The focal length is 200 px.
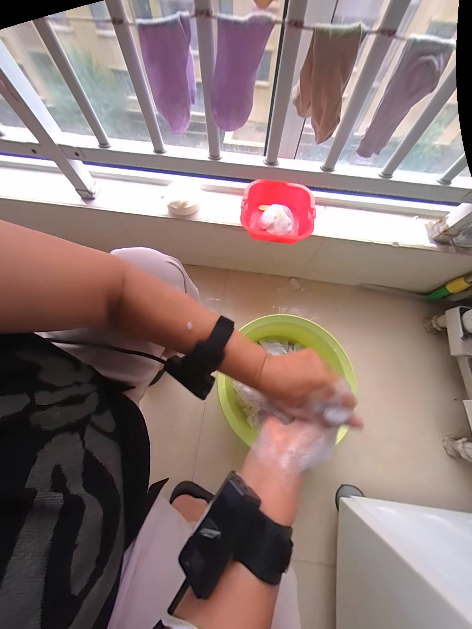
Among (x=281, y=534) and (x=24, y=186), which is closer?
(x=281, y=534)

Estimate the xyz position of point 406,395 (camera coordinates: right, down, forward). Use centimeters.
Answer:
(53.8, 25.6, 64.4)

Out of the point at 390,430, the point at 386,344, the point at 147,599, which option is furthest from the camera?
the point at 386,344

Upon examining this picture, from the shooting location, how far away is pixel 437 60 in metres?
0.278

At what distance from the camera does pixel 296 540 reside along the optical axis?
53.0 centimetres

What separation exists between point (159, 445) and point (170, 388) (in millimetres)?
150

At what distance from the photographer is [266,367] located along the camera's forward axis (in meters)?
0.253

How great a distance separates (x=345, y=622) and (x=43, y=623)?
639 mm

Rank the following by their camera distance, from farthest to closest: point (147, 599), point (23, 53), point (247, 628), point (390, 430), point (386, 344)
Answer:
1. point (386, 344)
2. point (390, 430)
3. point (23, 53)
4. point (147, 599)
5. point (247, 628)

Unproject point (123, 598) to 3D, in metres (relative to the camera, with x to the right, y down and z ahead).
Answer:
(-0.117, 0.296, 0.213)

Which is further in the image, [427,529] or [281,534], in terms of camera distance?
[427,529]

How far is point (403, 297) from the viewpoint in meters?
0.752

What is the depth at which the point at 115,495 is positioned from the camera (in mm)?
185

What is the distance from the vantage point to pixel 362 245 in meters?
0.573

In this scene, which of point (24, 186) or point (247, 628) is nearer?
point (247, 628)

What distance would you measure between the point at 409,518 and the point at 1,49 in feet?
3.839

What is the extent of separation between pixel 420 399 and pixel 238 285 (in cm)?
69.2

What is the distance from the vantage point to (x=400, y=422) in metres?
0.619

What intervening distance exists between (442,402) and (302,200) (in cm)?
74.3

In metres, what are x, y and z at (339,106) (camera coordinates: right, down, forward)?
(0.164, -0.331, 0.324)

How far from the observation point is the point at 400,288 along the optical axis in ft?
2.446

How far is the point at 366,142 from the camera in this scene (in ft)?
1.193

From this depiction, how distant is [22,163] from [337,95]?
2.814ft
